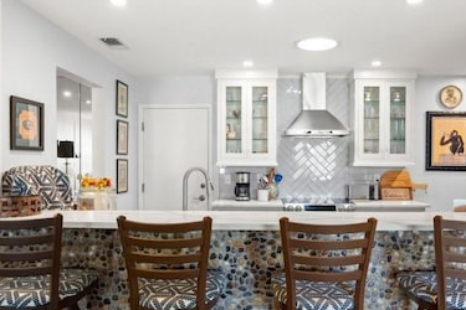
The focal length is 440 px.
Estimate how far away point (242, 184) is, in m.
5.199
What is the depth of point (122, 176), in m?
4.957
